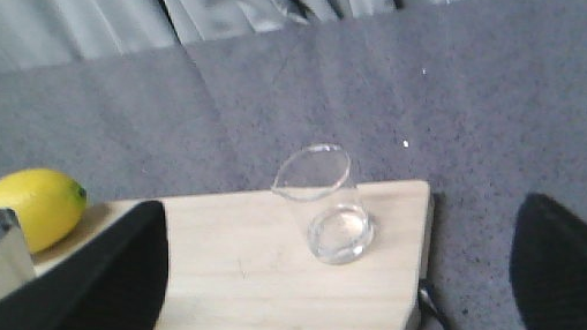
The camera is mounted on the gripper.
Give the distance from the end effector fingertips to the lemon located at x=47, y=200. 39.7 centimetres
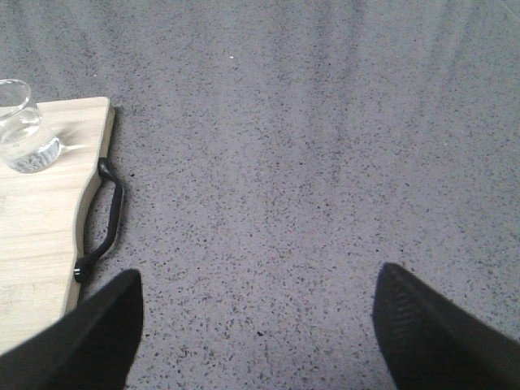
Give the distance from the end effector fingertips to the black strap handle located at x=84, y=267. 20.6 centimetres
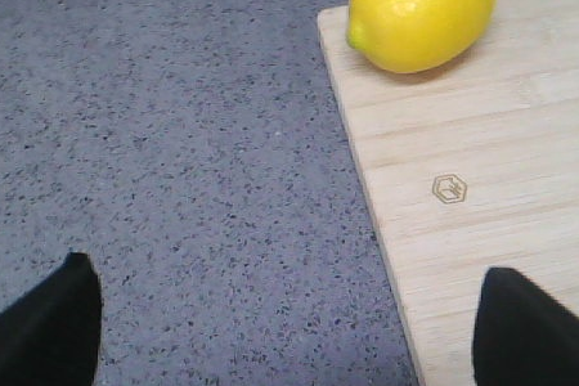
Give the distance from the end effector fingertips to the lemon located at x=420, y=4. 23.1 centimetres
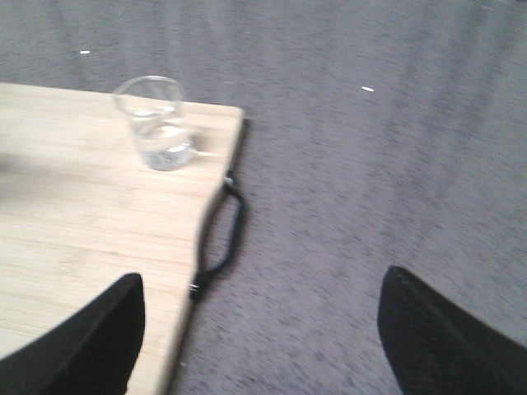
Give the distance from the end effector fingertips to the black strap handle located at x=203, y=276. 16.3 centimetres
